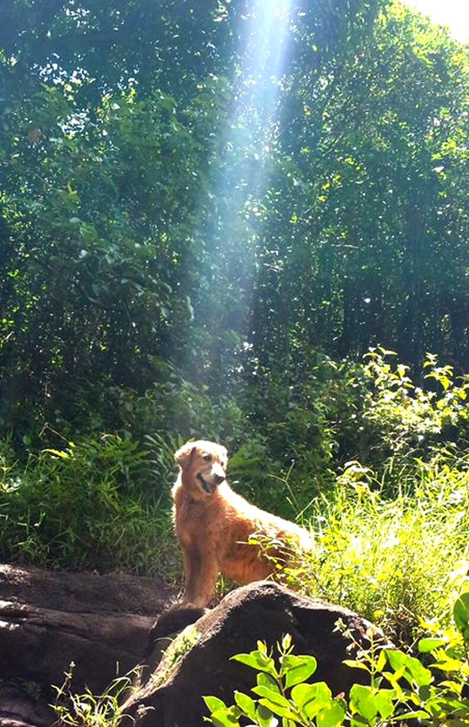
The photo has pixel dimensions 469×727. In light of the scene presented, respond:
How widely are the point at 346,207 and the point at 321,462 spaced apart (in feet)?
25.0

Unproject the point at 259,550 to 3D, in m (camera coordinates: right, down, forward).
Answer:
(0.16, 1.21, 5.42)

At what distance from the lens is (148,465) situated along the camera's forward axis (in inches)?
294

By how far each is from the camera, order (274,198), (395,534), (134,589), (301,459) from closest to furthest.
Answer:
(395,534), (134,589), (301,459), (274,198)

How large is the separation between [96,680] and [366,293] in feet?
37.4

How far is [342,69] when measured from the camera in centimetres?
1476

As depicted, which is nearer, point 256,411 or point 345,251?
point 256,411

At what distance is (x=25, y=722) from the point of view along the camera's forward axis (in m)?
4.80

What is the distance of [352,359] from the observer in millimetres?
14656

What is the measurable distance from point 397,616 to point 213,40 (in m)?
9.97

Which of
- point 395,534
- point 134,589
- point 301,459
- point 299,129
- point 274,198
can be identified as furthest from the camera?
point 299,129

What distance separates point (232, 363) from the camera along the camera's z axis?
1006cm

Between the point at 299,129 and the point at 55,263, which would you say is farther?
the point at 299,129

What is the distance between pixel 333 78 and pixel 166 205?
22.3ft

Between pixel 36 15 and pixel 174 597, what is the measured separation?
8.11m

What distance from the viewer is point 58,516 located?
6.57 meters

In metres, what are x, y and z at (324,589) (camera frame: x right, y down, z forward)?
(0.45, 1.13, 4.16)

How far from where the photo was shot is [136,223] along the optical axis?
374 inches

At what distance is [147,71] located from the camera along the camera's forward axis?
1212cm

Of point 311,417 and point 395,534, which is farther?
point 311,417

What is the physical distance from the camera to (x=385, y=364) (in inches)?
404

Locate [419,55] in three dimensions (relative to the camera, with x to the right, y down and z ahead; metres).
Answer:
(3.41, -5.66, 15.30)

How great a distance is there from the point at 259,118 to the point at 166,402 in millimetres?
6306
